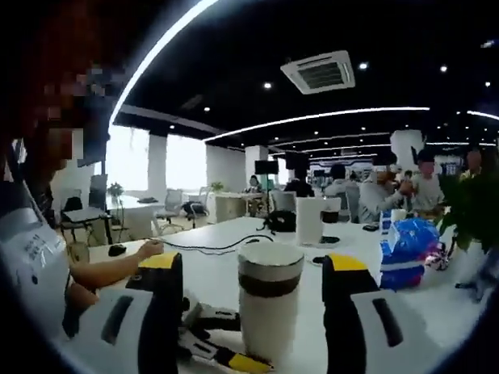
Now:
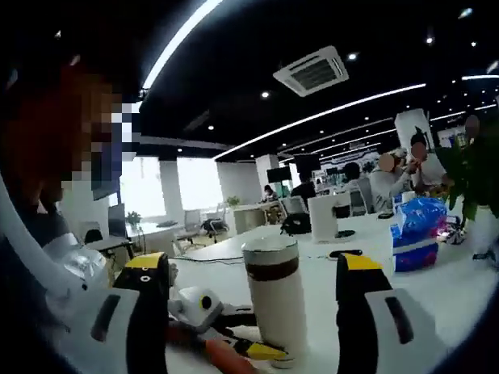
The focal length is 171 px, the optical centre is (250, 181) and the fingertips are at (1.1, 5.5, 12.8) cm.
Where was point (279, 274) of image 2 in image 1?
[276, 292]
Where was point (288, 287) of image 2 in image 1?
[283, 304]
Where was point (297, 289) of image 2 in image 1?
[291, 306]
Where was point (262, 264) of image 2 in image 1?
[259, 278]
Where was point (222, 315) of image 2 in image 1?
[200, 317]
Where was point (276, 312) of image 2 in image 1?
[266, 327]
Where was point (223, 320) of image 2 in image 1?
[200, 323]
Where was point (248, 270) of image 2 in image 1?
[241, 280]
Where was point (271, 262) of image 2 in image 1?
[269, 279]
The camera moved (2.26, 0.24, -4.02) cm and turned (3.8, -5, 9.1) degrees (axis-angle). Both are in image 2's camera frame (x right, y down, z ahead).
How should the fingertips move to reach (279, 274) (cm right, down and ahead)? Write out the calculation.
Same point in image 1: (276, 292)
Lens distortion: too large to triangulate
Depth by eye ~ 14.9 cm
Right of the camera ~ 2.9 cm
Down from the camera ~ 9.3 cm
From the fingertips = (right, down, depth) - fingertips = (2.9, 9.3, 14.9) - (1.1, 5.5, 12.8) = (1.8, 3.8, 2.1) cm
Would closing now pinch that exact spot? no
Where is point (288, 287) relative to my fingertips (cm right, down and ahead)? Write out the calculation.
Same point in image 1: (283, 304)
Lens distortion: too large to triangulate
Depth by eye ~ 15.1 cm
Right of the camera ~ 4.0 cm
Down from the camera ~ 11.2 cm
From the fingertips = (right, down, depth) - fingertips = (4.0, 11.2, 15.1) - (1.1, 5.5, 12.8) = (2.9, 5.7, 2.3) cm
Would closing now pinch that exact spot? no
